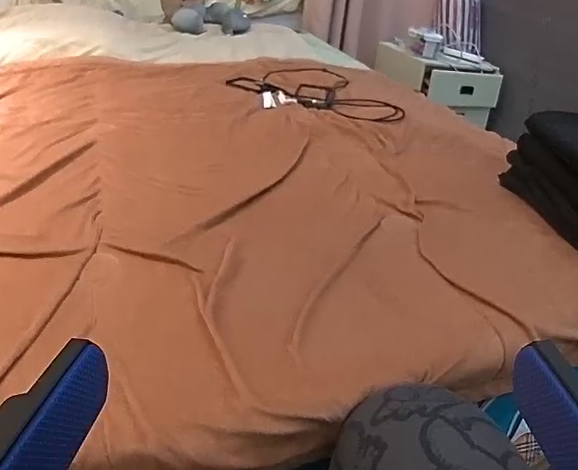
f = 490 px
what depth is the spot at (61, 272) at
Close to 19.0 inches.
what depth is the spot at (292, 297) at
Close to 20.1 inches.
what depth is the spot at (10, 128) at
Close to 29.8 inches.
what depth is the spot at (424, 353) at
Close to 18.2 inches.
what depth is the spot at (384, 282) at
Close to 21.8 inches.
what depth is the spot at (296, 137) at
Close to 33.5 inches.
